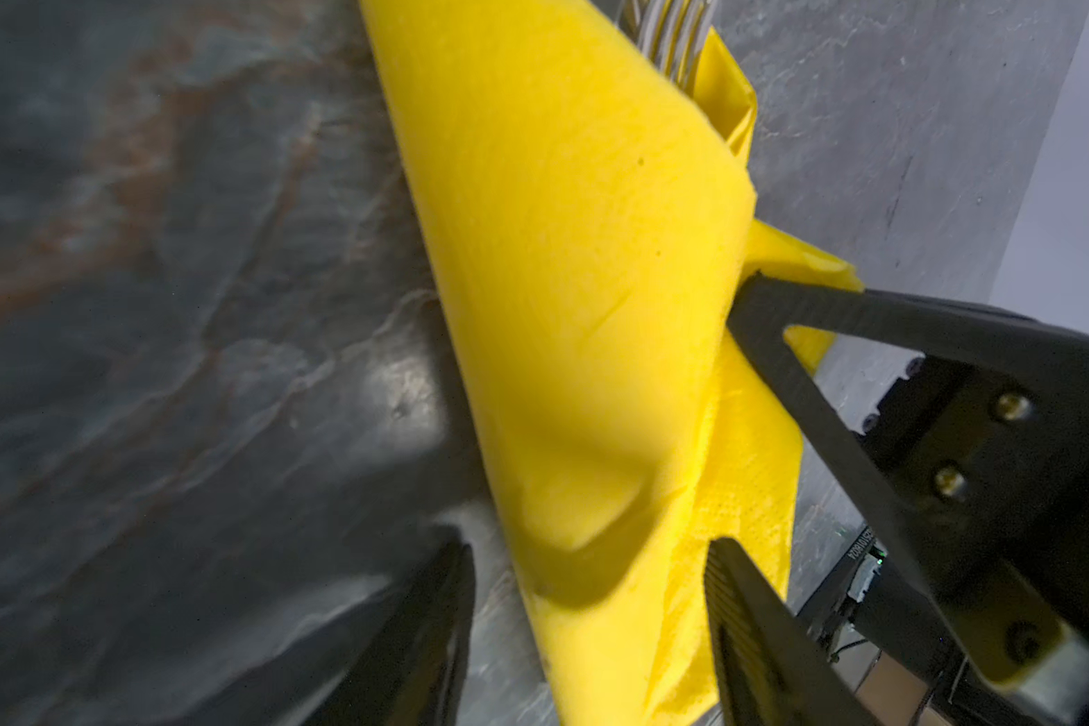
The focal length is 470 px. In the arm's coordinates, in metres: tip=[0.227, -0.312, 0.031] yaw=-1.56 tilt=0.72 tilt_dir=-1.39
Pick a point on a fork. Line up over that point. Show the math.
Fork: pixel (671, 21)
Where the gripper would land: (576, 574)
Offset right in the picture ≈ 0.035 m
Offset up in the picture ≈ 0.097 m
Picture right, in the arm's axes = (cos(yaw), sin(yaw)) = (cos(-1.56), sin(-1.56)) = (0.011, -1.000)
Picture up, in the arm's axes = (-sin(yaw), cos(yaw)) = (1.000, 0.011)
Move = offset right × picture right + offset up × picture up = 0.035 × (0.011, -1.000) + 0.097 × (1.000, 0.011) = (0.097, -0.034) m
Goal = tip + move = (0.227, -0.312) + (0.097, -0.034) = (0.324, -0.346) m
Length of the move = √(0.097² + (-0.034)²) = 0.103 m
Already lined up (within 0.02 m)? 0.103 ≥ 0.02, so no
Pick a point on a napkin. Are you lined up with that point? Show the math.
Napkin: pixel (579, 178)
Where the gripper would land: (576, 574)
Offset right in the picture ≈ 0.000 m
Offset up in the picture ≈ 0.073 m
Picture right, in the arm's axes = (cos(yaw), sin(yaw)) = (cos(-1.56), sin(-1.56)) = (0.011, -1.000)
Picture up, in the arm's axes = (-sin(yaw), cos(yaw)) = (1.000, 0.011)
Move = offset right × picture right + offset up × picture up = 0.000 × (0.011, -1.000) + 0.073 × (1.000, 0.011) = (0.073, 0.001) m
Goal = tip + move = (0.227, -0.312) + (0.073, 0.001) = (0.300, -0.311) m
Length of the move = √(0.073² + 0.001²) = 0.073 m
Lined up (within 0.02 m)? 0.073 ≥ 0.02, so no
